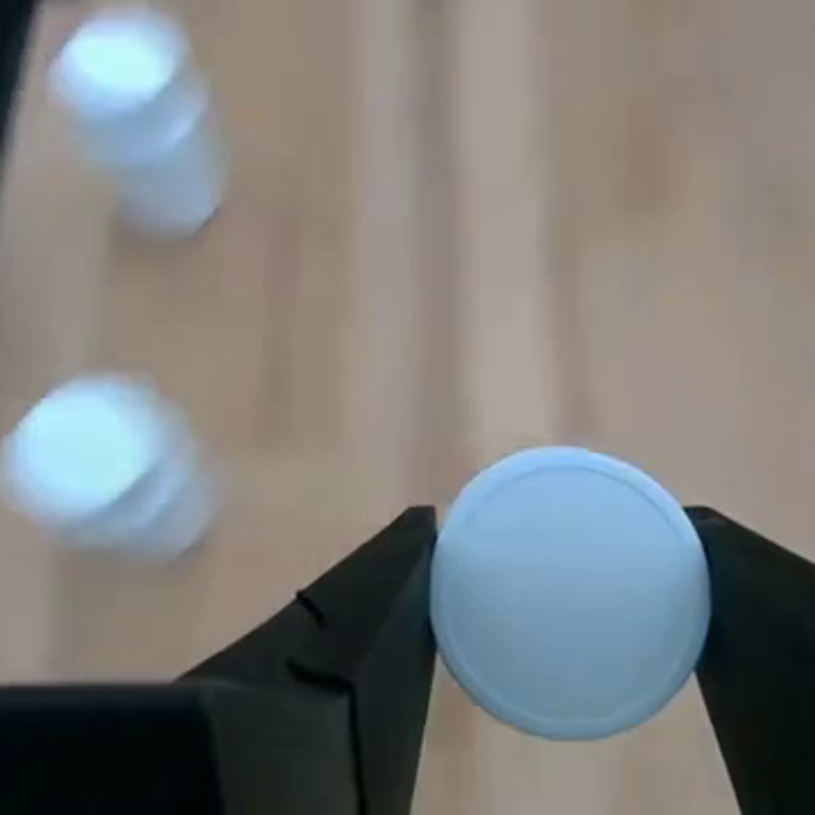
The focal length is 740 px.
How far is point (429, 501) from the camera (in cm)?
26.7
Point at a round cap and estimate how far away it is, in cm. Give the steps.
Position in the image: (567, 569)
Edge pixels: (570, 449), (570, 736)
Span in pixels = 736 − 449 = 287 px
Real span ≈ 3.4 cm
Depth = focal length × real span ÷ span in pixels = 740 × 3.4 ÷ 287 = 8.8 cm
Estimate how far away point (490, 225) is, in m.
0.31
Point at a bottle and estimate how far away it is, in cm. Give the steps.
Position in the image: (125, 82)
Edge pixels: (86, 155), (205, 90)
Span in pixels = √((205 − 86)² + (155 − 90)²) = 136 px
Real span ≈ 4.6 cm
Depth = focal length × real span ÷ span in pixels = 740 × 4.6 ÷ 136 = 25.0 cm
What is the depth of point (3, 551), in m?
0.24
